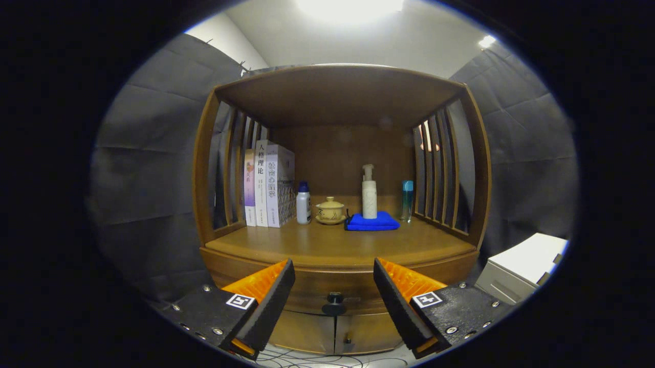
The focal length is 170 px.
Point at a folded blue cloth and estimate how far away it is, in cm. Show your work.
Pixel: (372, 222)
Edge pixels: (344, 223), (394, 220)
Apparent size = √((394 − 344)² + (223 − 220)²) = 50 px
True size ≈ 13.3 cm
Depth = focal length × true size ÷ apparent size = 170 × 13.3 ÷ 50 = 45.2 cm
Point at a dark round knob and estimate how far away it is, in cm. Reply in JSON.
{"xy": [334, 302], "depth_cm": 20.7}
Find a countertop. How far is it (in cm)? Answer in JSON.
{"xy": [337, 245], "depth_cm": 31.8}
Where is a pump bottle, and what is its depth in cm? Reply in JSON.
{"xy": [369, 193], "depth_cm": 47.7}
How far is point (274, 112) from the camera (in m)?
0.41
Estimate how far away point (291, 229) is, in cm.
41.2
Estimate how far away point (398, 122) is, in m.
0.48
